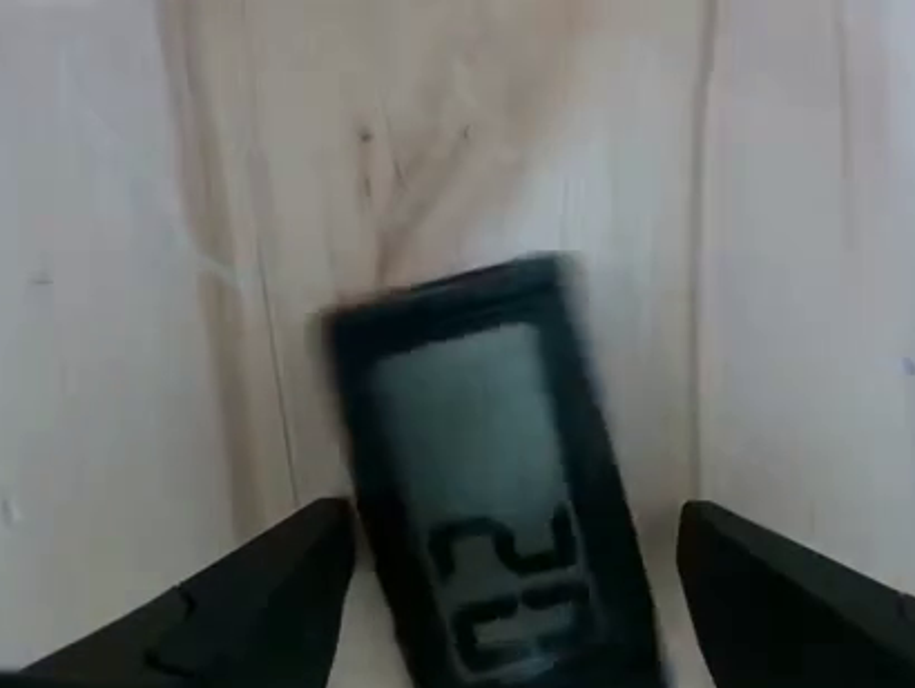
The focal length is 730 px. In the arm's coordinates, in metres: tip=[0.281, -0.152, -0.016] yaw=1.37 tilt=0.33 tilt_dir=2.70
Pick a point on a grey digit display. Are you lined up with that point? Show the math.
Grey digit display: pixel (492, 539)
Going straight down, the gripper lands at: (518, 529)
Gap right in the image ≈ -0.005 m
Gap up in the image ≈ 0.002 m
Image right, in the arm's axes = (cos(yaw), sin(yaw)) = (cos(1.37), sin(1.37)) = (0.199, 0.980)
Image up, in the arm's axes = (-sin(yaw), cos(yaw)) = (-0.980, 0.199)
Move = gap right · image right + gap up · image up = -0.005 · (0.199, 0.980) + 0.002 · (-0.980, 0.199) = (-0.003, -0.005) m
Goal = tip + move = (0.281, -0.152) + (-0.003, -0.005) = (0.278, -0.157) m
Length of the move = √((-0.003)² + (-0.005)²) = 0.006 m
Lined up (within 0.02 m)? 0.006 < 0.02, so yes
